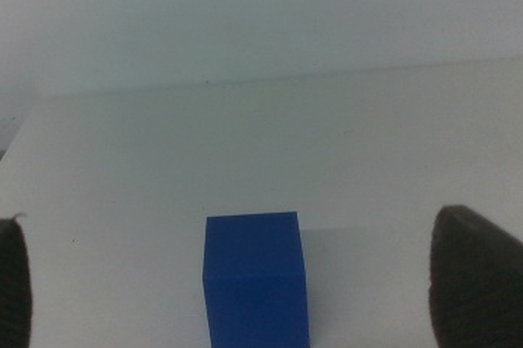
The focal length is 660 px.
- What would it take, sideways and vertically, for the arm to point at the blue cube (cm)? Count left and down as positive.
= -1.8, 11.9
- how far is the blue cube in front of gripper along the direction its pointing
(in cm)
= 15.7
